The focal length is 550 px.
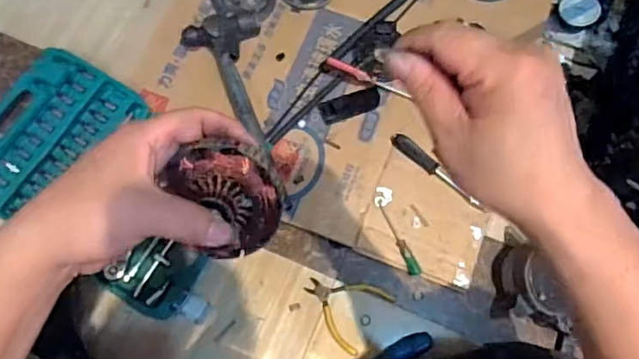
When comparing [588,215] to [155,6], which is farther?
[155,6]

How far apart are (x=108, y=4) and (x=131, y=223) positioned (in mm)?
772

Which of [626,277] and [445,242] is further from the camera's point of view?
[445,242]

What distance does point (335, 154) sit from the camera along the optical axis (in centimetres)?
84.0

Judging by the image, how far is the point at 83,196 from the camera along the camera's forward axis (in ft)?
1.006

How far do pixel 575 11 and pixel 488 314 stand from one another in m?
0.524

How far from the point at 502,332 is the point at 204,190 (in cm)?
60.0

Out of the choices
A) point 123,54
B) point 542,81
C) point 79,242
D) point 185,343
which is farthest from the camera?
point 123,54

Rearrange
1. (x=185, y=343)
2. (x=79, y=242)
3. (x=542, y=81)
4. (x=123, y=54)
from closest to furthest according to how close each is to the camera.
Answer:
(x=542, y=81), (x=79, y=242), (x=185, y=343), (x=123, y=54)

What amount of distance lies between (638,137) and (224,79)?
0.592 meters

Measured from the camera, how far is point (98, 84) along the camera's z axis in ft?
2.749

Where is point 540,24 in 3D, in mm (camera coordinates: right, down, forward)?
(373, -262, 928)

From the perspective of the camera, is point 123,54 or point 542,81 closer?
point 542,81

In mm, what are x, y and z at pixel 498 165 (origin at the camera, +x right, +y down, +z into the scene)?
(89, -7, 271)

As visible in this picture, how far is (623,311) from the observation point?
26.7 centimetres

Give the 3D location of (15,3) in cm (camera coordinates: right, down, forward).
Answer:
(-51.8, -30.0, 94.0)

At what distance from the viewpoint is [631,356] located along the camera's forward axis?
10.60 inches

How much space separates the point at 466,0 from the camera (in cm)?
93.6

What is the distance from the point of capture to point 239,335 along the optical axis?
0.761 metres

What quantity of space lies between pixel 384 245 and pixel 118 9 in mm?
597

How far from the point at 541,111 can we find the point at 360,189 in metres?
0.564

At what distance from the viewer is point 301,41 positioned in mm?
903

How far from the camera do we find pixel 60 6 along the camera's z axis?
94.0cm
